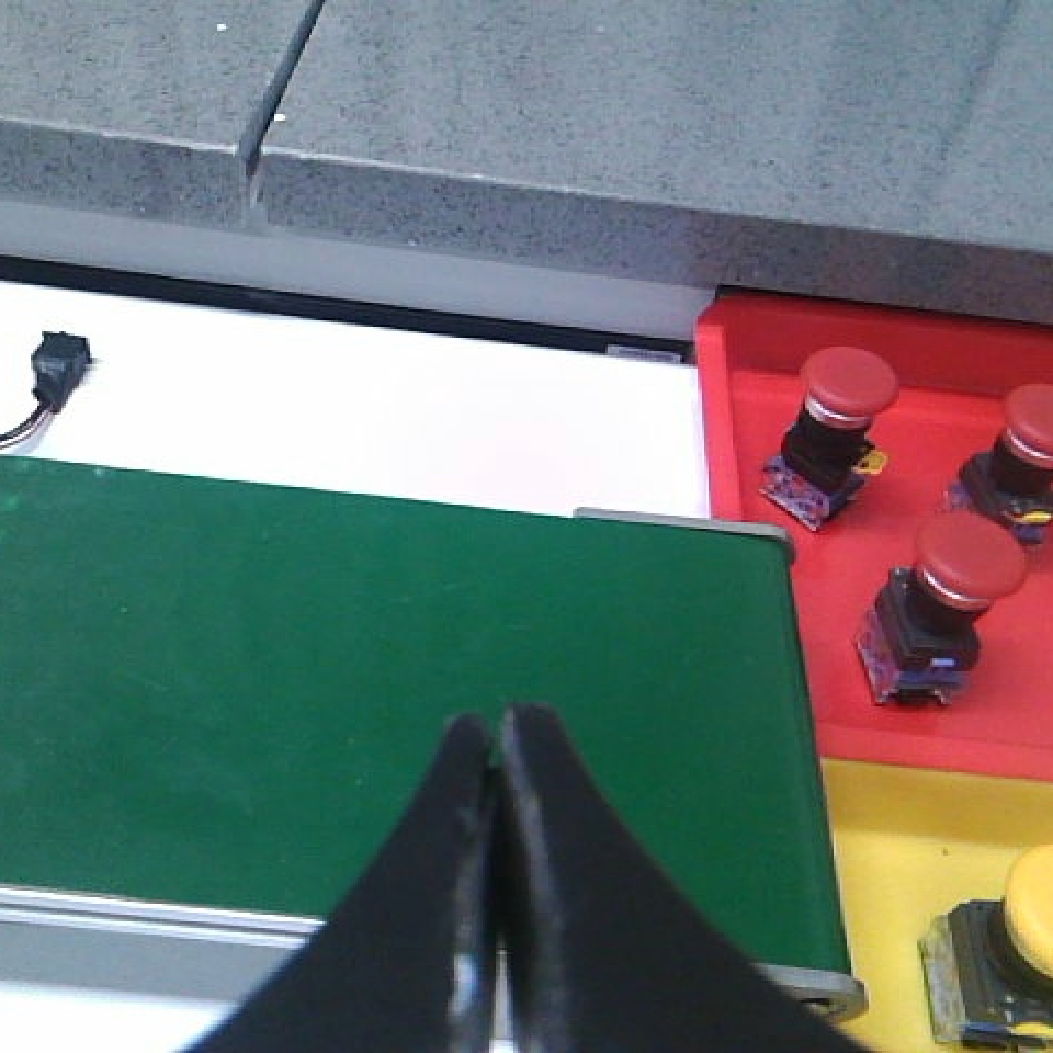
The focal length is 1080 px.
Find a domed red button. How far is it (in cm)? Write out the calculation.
Position in the image: (970, 560)
Opposite edges: (918, 560), (1025, 560)
Size in pixels = 1025 − 918 = 107 px
Actual size ≈ 3.5 cm
Distance = focal length × actual size ÷ size in pixels = 1080 × 3.5 ÷ 107 = 35.3 cm
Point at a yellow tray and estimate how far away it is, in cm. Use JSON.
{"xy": [926, 839], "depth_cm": 38.2}
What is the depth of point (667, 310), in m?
0.535
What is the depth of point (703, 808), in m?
0.312
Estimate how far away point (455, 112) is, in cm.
50.9
